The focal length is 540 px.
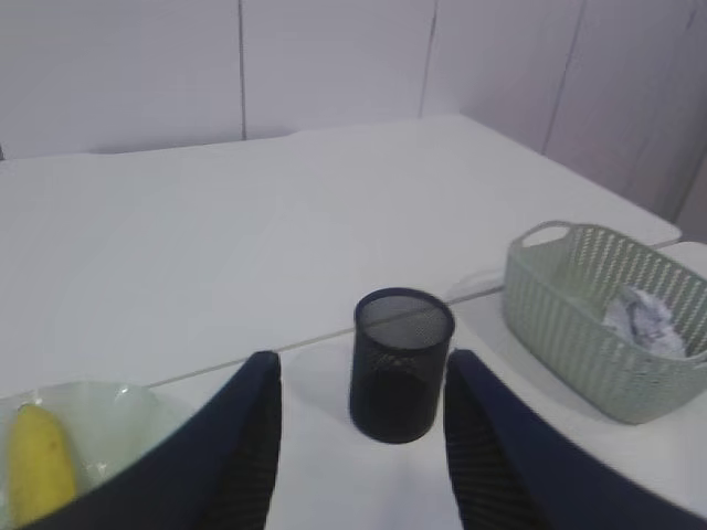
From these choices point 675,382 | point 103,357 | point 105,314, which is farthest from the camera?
point 105,314

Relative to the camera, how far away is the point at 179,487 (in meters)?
0.07

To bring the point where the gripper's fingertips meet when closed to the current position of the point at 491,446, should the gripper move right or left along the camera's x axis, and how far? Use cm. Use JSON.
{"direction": "right", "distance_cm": 1.9}

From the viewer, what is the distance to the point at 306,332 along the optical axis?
57.4 centimetres

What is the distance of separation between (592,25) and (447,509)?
4.057ft

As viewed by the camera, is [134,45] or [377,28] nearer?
[134,45]

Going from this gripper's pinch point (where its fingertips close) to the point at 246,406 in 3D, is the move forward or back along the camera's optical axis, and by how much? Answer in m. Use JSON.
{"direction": "back", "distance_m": 0.028}

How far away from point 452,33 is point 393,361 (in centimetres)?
89.3

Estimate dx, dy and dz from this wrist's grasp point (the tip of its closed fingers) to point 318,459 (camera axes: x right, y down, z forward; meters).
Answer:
(-0.031, 0.141, 0.323)

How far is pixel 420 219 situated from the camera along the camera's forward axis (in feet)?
2.64

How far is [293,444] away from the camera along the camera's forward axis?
455 mm

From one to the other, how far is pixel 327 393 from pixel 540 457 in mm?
443

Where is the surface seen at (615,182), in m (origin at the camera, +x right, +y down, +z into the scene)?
(0.797, -0.196, 1.667)

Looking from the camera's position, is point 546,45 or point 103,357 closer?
point 103,357

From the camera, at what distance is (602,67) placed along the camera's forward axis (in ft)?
4.53

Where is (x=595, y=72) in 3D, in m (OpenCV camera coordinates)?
(0.609, -0.440, 1.380)

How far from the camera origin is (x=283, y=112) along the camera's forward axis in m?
1.04

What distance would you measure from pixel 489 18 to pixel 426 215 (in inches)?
22.59

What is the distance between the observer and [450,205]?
0.84 meters

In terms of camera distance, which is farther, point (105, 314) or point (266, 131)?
point (266, 131)

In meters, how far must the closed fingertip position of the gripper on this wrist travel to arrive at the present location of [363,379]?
0.34

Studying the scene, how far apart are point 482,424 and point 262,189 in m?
0.80

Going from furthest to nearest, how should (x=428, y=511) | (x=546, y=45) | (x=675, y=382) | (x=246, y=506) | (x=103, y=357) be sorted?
(x=546, y=45), (x=103, y=357), (x=675, y=382), (x=428, y=511), (x=246, y=506)

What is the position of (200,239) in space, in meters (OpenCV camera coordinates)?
(-0.203, -0.011, 0.721)

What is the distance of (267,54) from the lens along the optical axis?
970mm

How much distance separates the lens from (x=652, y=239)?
0.79 metres

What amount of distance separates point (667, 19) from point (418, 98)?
751 mm
